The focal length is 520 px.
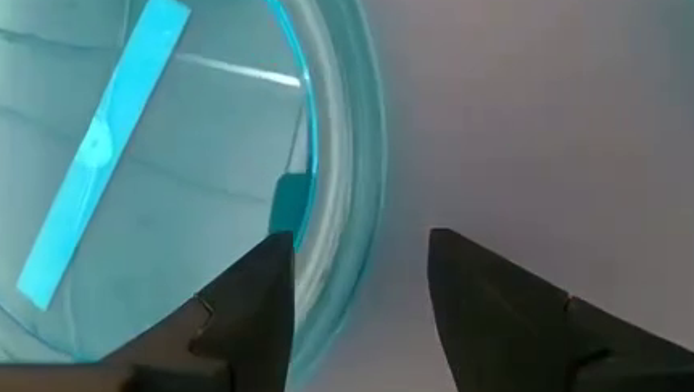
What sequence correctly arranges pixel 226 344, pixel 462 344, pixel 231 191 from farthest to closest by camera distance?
pixel 231 191, pixel 462 344, pixel 226 344

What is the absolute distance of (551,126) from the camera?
0.354ft

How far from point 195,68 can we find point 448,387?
0.096 meters

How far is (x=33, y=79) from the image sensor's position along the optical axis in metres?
0.138

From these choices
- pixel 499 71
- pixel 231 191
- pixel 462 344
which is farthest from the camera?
pixel 231 191

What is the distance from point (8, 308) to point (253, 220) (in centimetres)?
8.5

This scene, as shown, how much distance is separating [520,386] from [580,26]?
2.80 inches

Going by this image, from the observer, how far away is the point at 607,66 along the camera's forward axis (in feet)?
0.343

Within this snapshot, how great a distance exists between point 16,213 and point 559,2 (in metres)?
0.150

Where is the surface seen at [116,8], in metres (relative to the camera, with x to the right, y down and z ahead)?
(-0.060, -0.049, 0.129)

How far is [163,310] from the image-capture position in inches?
5.40

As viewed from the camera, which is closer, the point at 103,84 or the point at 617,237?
the point at 617,237

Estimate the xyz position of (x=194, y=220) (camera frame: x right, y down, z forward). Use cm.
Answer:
(-4.0, 0.6, 13.2)

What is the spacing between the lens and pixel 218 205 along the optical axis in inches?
5.13

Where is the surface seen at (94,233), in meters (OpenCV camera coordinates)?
(-0.070, 0.010, 0.140)

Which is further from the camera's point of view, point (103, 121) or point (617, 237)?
point (103, 121)

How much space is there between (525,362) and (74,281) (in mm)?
124

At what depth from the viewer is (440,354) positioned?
4.69 inches

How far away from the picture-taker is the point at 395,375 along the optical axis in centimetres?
12.2

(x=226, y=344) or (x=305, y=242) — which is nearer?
(x=226, y=344)

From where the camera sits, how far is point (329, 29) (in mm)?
116

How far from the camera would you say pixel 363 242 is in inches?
4.75
